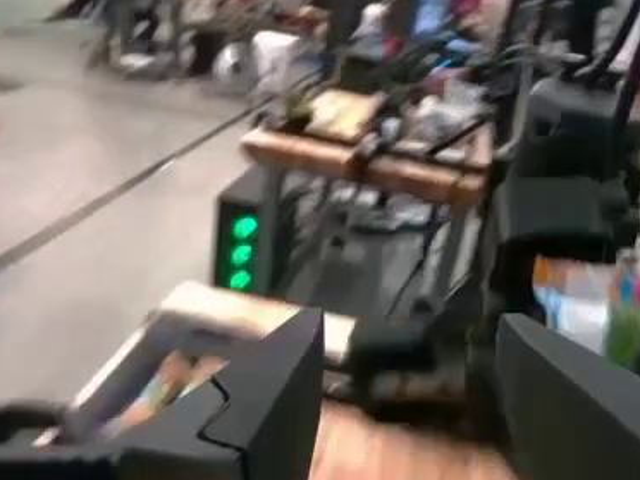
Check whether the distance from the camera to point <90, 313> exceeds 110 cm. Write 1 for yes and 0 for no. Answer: 1
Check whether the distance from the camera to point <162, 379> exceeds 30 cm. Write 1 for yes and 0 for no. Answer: 1
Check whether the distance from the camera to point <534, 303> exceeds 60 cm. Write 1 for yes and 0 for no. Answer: 0
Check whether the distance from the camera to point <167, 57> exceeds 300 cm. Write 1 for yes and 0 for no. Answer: 1
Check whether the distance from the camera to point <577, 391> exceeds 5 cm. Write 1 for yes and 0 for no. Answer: 1
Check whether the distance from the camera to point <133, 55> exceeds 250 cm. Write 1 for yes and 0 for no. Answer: 1
